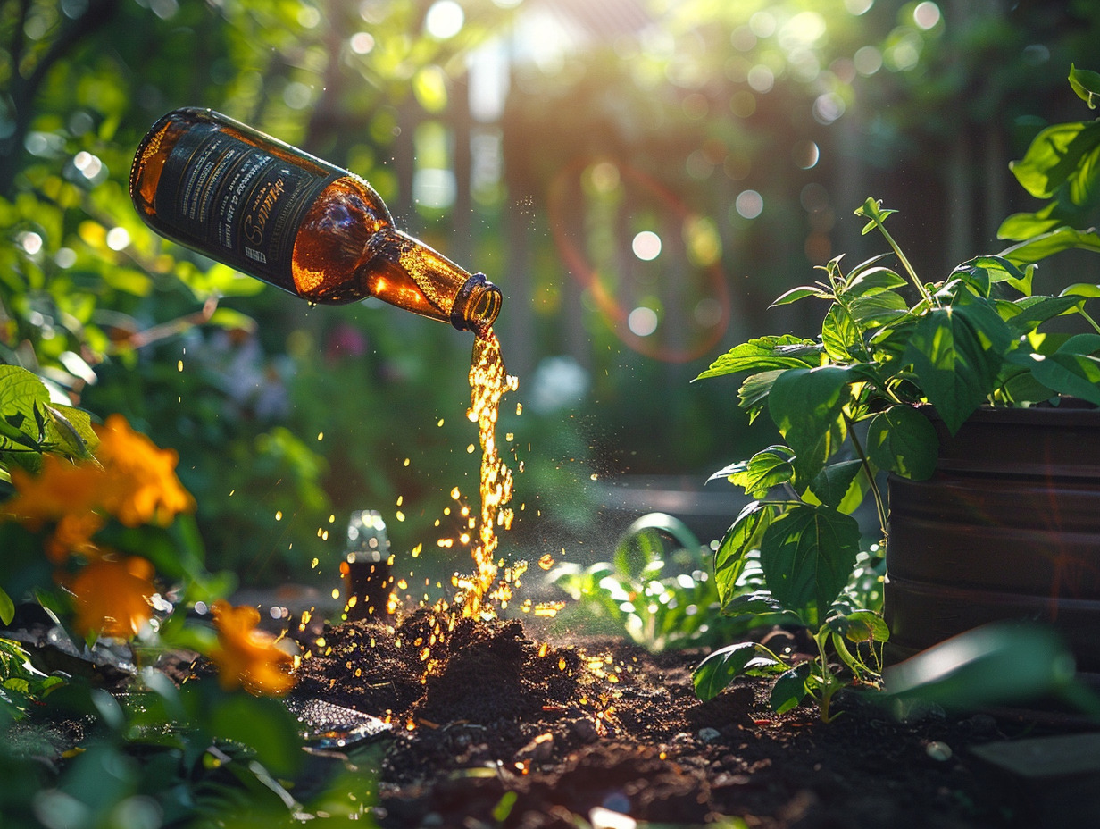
Between the green leafy plant seen at [649, 589] and the amber glass beer bottle seen at [292, 219], the greater distance from the camera belongs to the green leafy plant.
The estimated depth of the black bottle label from the camera is 69 cm.
From the look of it, the spot at [864, 288] is 62 cm from the camera.
Of the spot at [918, 492] and the spot at [49, 500], nearest the camera position is the spot at [49, 500].
Along the camera's viewing axis, the spot at [1048, 509] is 56 cm out.
